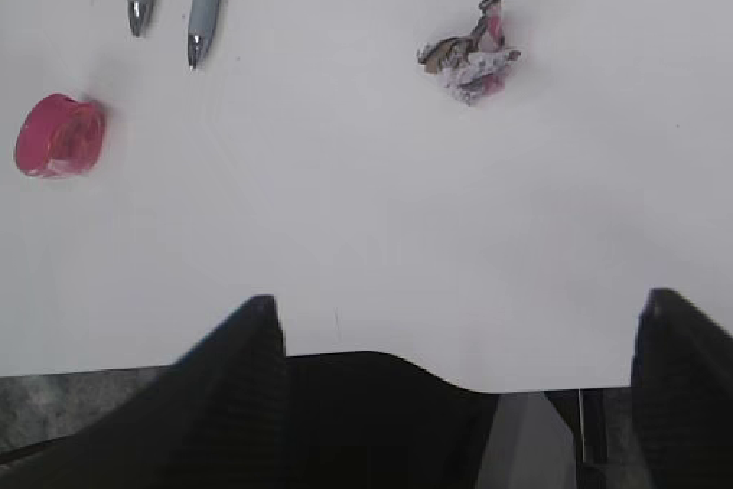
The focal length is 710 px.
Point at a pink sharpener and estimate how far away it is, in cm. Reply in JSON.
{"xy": [59, 131], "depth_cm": 33.6}
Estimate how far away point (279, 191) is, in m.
0.349
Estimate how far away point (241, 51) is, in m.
0.348
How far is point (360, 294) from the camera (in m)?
0.345
